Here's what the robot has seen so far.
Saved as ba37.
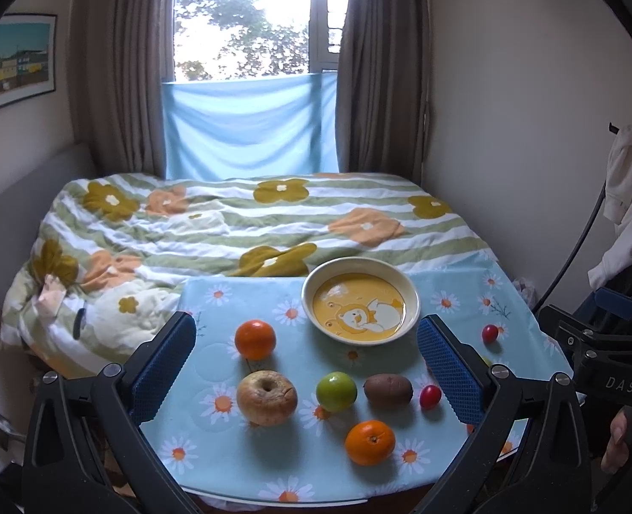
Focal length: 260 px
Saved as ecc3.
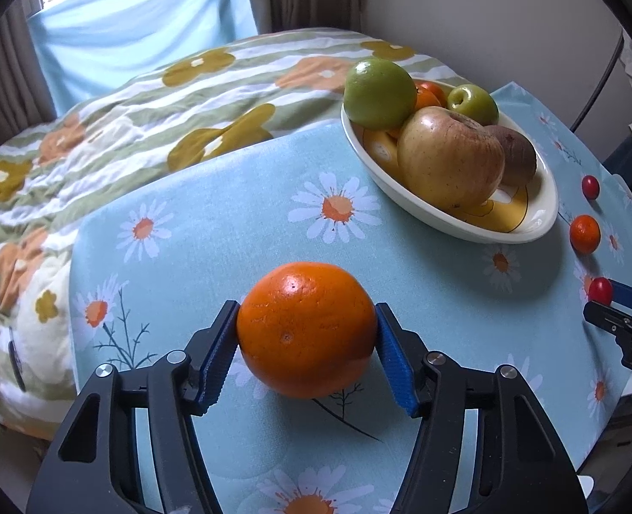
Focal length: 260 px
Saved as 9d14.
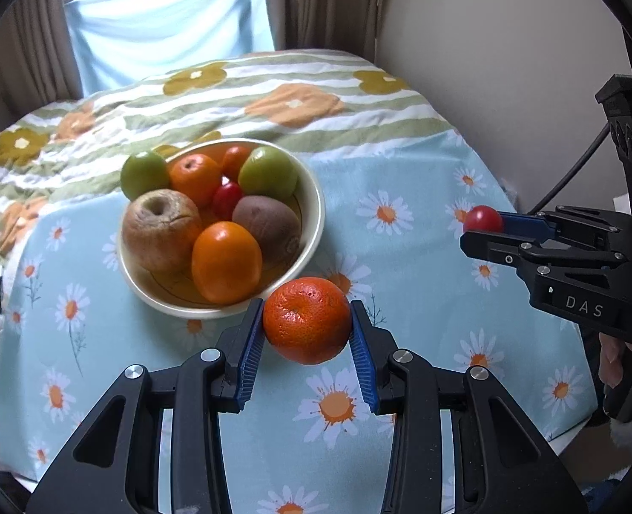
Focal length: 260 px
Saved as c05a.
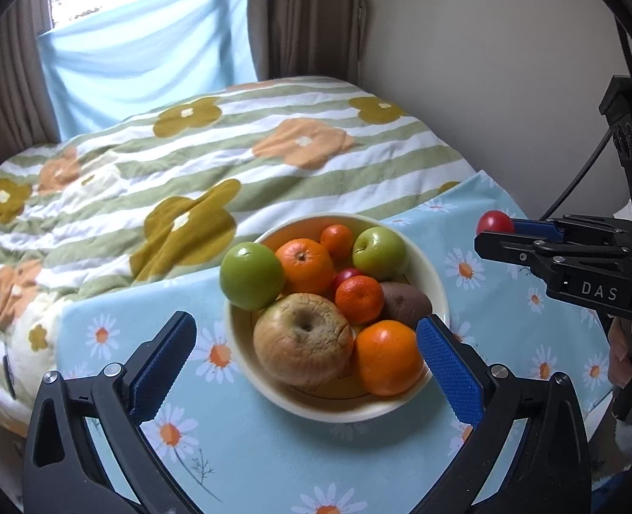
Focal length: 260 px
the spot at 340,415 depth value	16.7 centimetres.
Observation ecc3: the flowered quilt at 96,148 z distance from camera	49.1 centimetres.
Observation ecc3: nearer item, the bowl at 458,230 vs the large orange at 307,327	The large orange.
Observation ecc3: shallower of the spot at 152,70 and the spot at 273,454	The spot at 273,454.
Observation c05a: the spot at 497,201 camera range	36.4 centimetres.
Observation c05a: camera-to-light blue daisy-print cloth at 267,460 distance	17.0 centimetres.
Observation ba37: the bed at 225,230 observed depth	97.6 centimetres.
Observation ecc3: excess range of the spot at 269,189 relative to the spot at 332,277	8.1 centimetres.
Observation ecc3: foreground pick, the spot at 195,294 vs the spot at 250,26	The spot at 195,294.
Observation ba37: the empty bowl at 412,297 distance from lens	43.7 centimetres.
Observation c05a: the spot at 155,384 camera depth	7.1 centimetres.
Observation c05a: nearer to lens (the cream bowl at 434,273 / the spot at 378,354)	The spot at 378,354.
